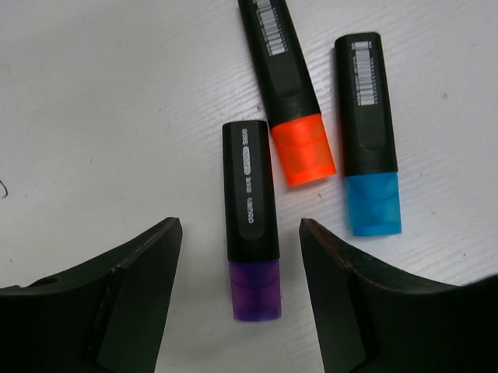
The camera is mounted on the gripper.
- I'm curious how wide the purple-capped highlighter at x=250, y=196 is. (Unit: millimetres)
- 26 mm.
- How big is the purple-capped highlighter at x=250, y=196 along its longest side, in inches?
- 4.1 in.
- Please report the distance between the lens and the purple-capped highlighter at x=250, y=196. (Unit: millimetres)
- 156 mm.
